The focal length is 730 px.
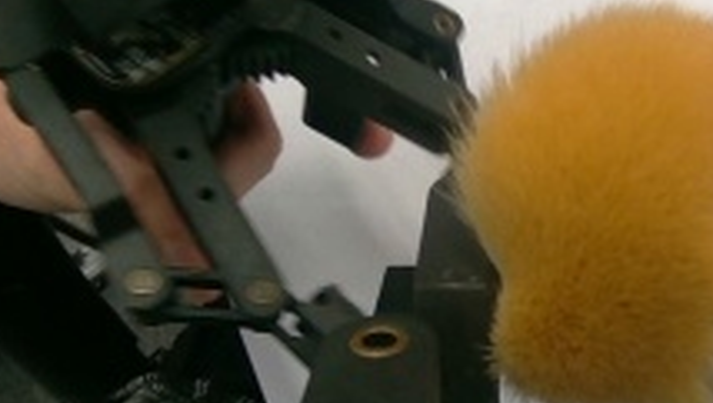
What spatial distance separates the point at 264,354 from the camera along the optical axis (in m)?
0.291

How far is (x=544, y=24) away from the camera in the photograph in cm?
32.5

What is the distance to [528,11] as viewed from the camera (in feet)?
1.099

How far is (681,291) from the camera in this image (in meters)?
0.065

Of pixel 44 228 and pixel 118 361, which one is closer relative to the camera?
pixel 44 228

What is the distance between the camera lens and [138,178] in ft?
0.543

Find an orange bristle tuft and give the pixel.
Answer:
[621,211]

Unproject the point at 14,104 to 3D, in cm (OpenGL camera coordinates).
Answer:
(-6.7, 2.0, -16.0)

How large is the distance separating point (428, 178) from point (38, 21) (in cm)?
17.6

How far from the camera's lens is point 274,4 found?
166mm

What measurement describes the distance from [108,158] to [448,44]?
0.268 feet

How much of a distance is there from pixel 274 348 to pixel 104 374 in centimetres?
25.2

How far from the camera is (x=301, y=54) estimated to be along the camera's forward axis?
0.171 m

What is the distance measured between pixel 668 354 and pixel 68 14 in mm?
137

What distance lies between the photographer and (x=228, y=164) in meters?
0.219

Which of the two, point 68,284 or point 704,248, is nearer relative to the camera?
point 704,248

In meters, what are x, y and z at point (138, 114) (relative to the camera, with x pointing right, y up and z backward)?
(-0.044, 0.018, -0.160)

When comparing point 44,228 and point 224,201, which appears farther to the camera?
point 44,228
